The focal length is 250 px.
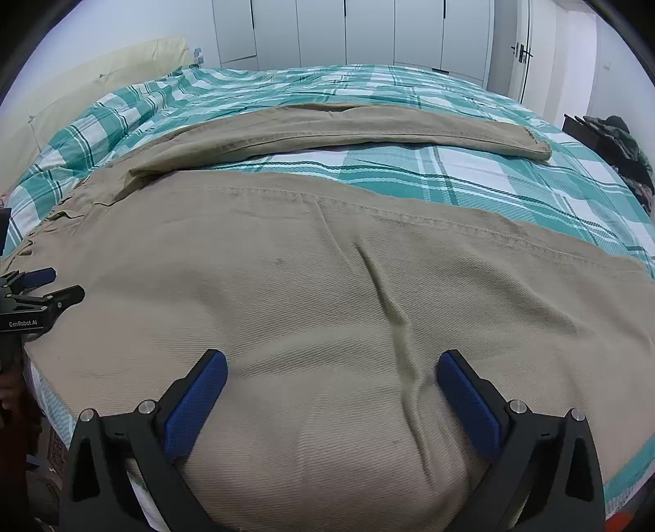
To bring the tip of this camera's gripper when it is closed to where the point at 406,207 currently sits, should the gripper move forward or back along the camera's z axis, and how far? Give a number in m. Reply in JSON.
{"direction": "forward", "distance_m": 0.035}

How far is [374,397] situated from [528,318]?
0.305ft

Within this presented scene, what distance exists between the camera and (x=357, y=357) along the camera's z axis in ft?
0.339

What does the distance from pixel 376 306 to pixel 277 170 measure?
0.170 m

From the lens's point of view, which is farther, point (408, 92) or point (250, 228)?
point (408, 92)

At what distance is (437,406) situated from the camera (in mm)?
86

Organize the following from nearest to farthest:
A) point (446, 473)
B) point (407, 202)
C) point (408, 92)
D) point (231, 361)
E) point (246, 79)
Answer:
point (446, 473)
point (231, 361)
point (407, 202)
point (408, 92)
point (246, 79)

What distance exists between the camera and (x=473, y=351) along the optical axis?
0.327ft

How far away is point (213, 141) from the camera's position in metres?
0.233

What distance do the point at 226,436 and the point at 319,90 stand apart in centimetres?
63.1

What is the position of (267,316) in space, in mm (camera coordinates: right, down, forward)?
(-30, 16, 116)

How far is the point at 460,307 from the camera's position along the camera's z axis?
11.2 centimetres

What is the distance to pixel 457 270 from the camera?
0.408 feet

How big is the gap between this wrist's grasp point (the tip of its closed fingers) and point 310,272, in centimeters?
4.3

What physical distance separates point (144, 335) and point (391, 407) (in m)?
0.134

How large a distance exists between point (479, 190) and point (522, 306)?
0.128 meters

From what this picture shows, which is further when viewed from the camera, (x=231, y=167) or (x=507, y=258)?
(x=231, y=167)

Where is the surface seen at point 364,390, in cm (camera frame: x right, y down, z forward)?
(1.3, 4.4, 9.4)

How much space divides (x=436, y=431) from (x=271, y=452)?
0.207 feet

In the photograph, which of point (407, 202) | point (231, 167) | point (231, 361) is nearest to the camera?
point (231, 361)

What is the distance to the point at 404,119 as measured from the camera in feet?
0.873

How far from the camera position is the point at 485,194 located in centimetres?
18.3

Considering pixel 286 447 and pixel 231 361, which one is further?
pixel 231 361

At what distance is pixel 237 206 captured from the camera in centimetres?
17.3

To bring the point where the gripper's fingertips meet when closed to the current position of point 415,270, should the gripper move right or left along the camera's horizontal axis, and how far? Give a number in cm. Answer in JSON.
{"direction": "right", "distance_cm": 4.3}

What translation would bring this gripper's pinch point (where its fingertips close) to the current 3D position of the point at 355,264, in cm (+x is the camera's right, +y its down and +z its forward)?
(1.1, -4.5, 0.3)

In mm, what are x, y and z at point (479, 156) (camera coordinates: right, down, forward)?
(181, -153, 240)
